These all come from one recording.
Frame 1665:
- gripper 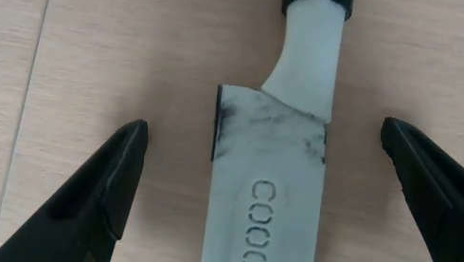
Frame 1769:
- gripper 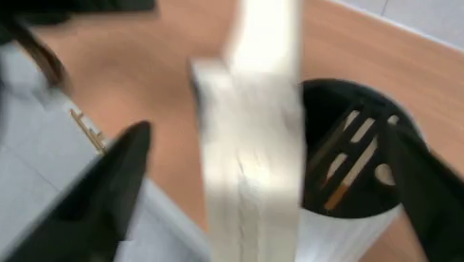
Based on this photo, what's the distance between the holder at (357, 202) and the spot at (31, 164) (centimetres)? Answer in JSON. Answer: {"result_cm": 129.0}
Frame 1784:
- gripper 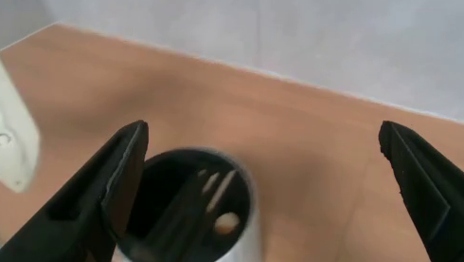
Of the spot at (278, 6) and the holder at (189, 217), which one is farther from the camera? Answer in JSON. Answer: {"result": "spot at (278, 6)"}
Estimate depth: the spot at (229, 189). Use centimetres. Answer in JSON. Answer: {"result_cm": 32.7}
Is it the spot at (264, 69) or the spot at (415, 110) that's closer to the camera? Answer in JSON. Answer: {"result": "spot at (415, 110)"}
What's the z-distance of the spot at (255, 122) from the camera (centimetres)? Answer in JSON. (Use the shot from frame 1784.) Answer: {"result_cm": 70.8}
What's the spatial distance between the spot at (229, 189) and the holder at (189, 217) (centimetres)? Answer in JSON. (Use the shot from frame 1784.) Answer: {"result_cm": 5.0}
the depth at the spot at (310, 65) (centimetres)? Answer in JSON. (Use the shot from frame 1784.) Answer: {"result_cm": 72.2}
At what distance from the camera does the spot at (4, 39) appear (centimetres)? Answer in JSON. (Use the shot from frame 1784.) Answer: {"result_cm": 99.2}
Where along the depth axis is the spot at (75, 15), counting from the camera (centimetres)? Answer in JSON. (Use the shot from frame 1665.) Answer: {"result_cm": 15.2}
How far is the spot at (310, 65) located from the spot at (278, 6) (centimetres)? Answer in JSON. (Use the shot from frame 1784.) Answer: {"result_cm": 15.3}
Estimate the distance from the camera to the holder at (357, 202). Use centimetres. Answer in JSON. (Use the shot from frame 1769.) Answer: {"result_cm": 23.8}
